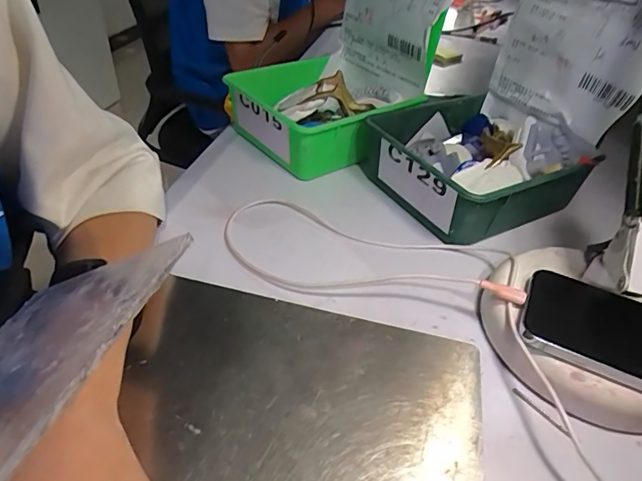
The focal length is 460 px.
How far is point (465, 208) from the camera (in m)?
0.417
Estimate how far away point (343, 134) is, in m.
0.478
